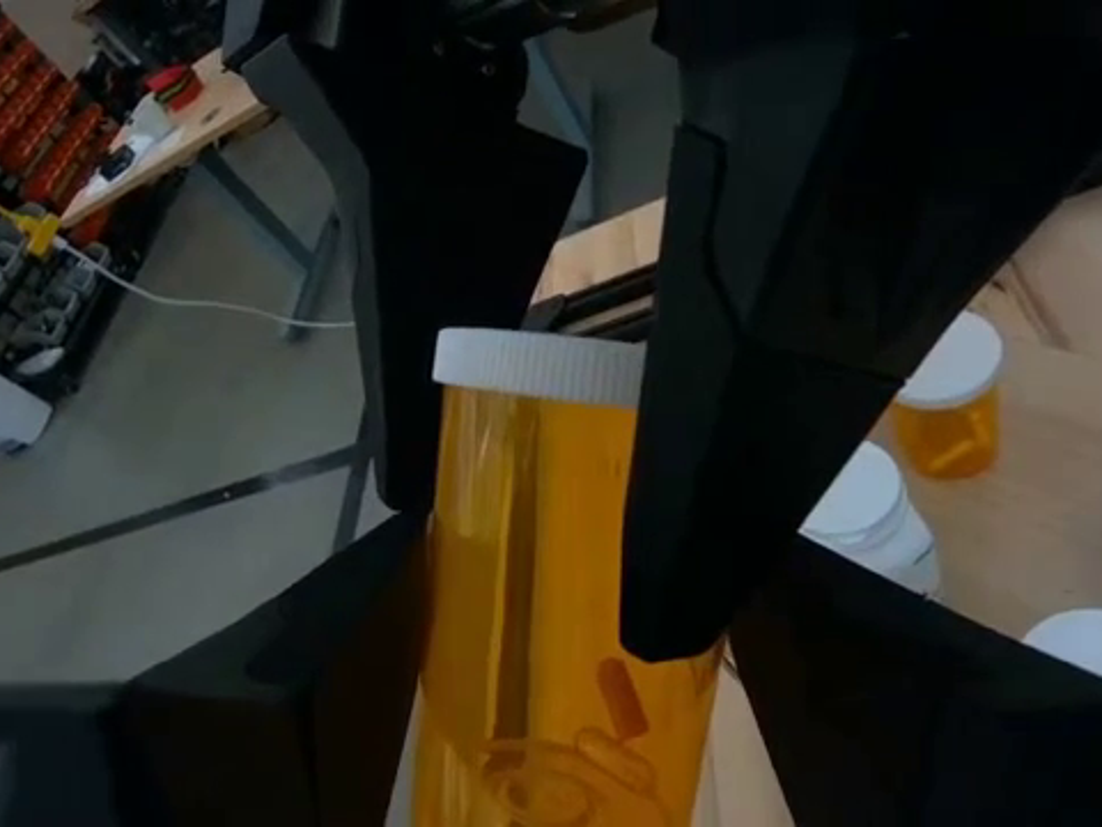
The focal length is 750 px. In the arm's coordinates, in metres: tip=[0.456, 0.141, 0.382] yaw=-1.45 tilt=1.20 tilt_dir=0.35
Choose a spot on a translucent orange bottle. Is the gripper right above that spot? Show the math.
Translucent orange bottle: pixel (565, 724)
Spot straight below the gripper: (585, 549)
Error right in the image ≈ -0.003 m
Error up in the image ≈ -0.027 m
Image right, in the arm's axes = (cos(yaw), sin(yaw)) = (cos(-1.45), sin(-1.45)) = (0.121, -0.993)
Image up, in the arm's axes = (-sin(yaw), cos(yaw)) = (0.993, 0.121)
Move = error right · image right + error up · image up = -0.003 · (0.121, -0.993) + (-0.027) · (0.993, 0.121) = (-0.027, 0.000) m
Target = tip + move = (0.456, 0.141) + (-0.027, 0.000) = (0.429, 0.141) m
Length of the move = √((-0.027)² + 0.000²) = 0.027 m
Lined up (within 0.02 m)? 0.027 ≥ 0.02, so no
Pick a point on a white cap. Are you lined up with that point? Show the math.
White cap: pixel (958, 371)
Spot straight below the gripper: (585, 549)
Error right in the image ≈ 0.085 m
Error up in the image ≈ 0.146 m
Image right, in the arm's axes = (cos(yaw), sin(yaw)) = (cos(-1.45), sin(-1.45)) = (0.121, -0.993)
Image up, in the arm's axes = (-sin(yaw), cos(yaw)) = (0.993, 0.121)
Move = error right · image right + error up · image up = 0.085 · (0.121, -0.993) + 0.146 · (0.993, 0.121) = (0.155, -0.067) m
Target = tip + move = (0.456, 0.141) + (0.155, -0.067) = (0.611, 0.074) m
Length of the move = √(0.155² + (-0.067)²) = 0.169 m
Lined up (within 0.02 m)? 0.169 ≥ 0.02, so no
